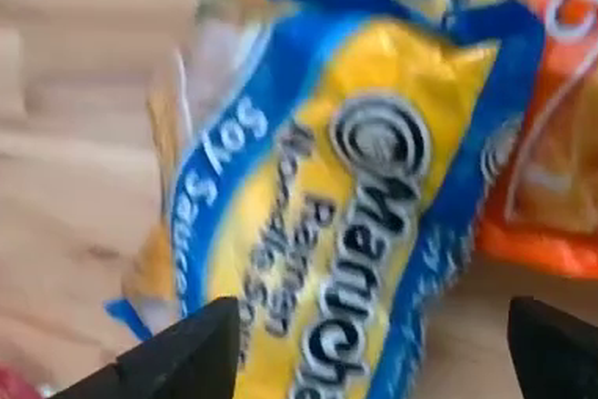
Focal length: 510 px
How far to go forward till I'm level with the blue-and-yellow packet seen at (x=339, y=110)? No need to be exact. 2 centimeters
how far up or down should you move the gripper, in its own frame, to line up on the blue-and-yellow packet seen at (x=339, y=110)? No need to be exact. up by 4 centimeters
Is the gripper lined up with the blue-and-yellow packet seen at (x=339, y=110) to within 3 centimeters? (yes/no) no
